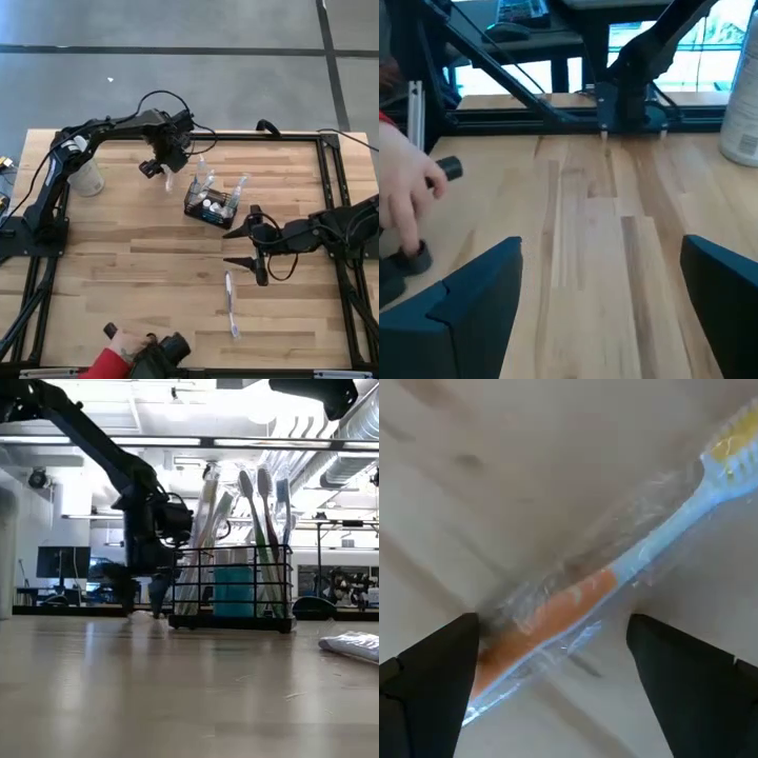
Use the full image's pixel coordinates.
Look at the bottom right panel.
Operator: My fingers need to get to the wrapped toothbrush @ (619, 579). Left or right, up or down, forward or back, by how much each?
Robot: Relative to the jaws and in their own frame, the wrapped toothbrush @ (619, 579) is 15 mm to the right, 19 mm up and 3 mm back.
